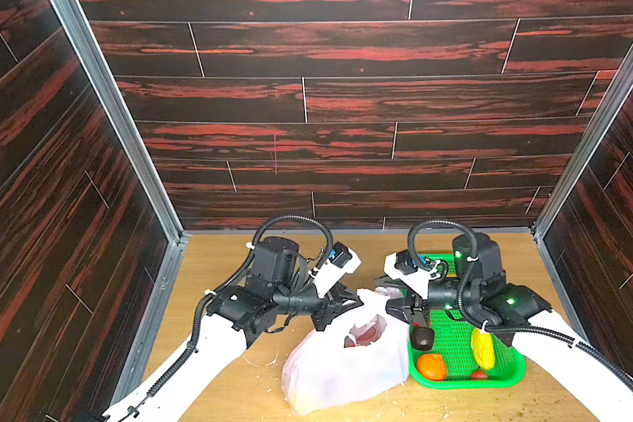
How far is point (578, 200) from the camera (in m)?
1.058
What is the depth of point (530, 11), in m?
0.760
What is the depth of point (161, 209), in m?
1.159
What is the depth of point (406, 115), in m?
0.930
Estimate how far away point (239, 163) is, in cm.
104.1
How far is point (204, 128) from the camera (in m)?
0.969
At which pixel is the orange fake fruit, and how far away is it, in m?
(432, 366), 0.867 m
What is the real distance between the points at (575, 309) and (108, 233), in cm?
125.9
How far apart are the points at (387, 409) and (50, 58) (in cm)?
99.9
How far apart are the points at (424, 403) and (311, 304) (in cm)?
42.8
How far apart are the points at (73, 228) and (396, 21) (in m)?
0.786
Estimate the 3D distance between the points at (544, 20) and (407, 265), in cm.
62.4
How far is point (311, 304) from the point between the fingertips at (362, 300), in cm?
11.7
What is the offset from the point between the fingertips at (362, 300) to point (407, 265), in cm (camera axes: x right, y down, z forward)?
6.0, -6.5, -12.9
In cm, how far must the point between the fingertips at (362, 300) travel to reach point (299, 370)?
18.3
